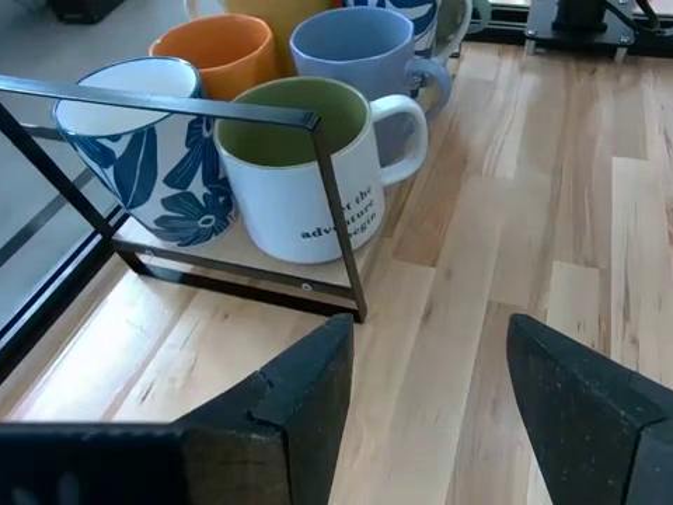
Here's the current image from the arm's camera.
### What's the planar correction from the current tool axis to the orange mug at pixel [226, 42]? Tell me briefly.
Needs 5.7 inches left and 3.6 inches up to point at the orange mug at pixel [226, 42].

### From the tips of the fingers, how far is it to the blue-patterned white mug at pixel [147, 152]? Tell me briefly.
That's about 8.8 inches.

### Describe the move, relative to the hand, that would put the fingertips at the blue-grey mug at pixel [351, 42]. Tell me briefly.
1.8 inches left, 3.6 inches up and 11.4 inches forward in the hand's frame.

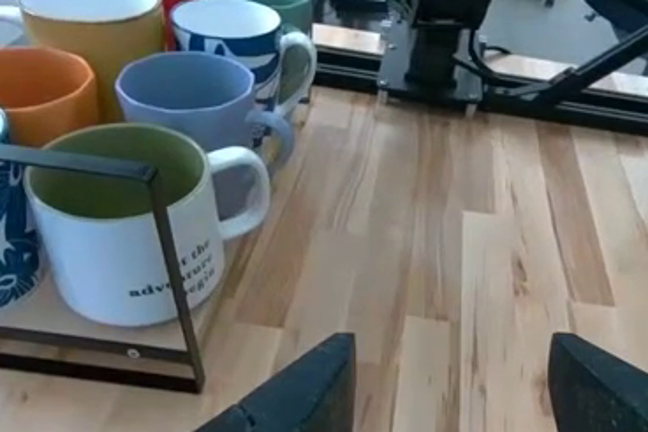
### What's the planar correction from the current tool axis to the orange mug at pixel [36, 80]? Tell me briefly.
Needs 10.5 inches left and 1.6 inches up to point at the orange mug at pixel [36, 80].

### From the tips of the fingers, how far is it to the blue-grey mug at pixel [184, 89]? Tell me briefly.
That's about 14.7 inches.

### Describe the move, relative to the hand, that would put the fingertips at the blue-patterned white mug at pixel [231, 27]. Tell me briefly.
5.7 inches left, 3.0 inches up and 14.4 inches forward in the hand's frame.

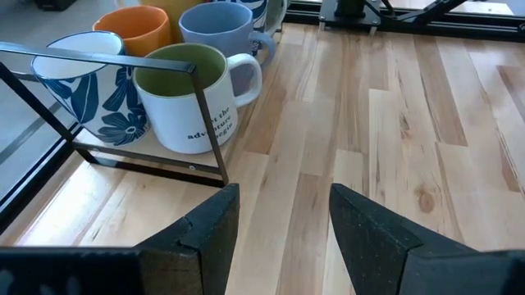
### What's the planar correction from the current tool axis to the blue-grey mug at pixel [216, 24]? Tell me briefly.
Needs 2.9 inches left and 3.6 inches up to point at the blue-grey mug at pixel [216, 24].

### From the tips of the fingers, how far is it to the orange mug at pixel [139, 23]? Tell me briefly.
That's about 13.6 inches.

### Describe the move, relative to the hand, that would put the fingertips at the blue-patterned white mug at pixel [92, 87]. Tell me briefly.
6.7 inches left, 1.1 inches up and 6.0 inches forward in the hand's frame.

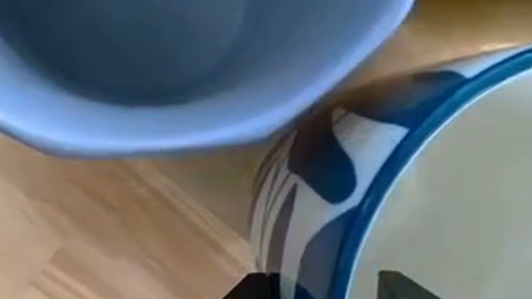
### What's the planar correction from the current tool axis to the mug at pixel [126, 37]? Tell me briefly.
Needs 2.2 inches left and 1.8 inches up to point at the mug at pixel [126, 37].

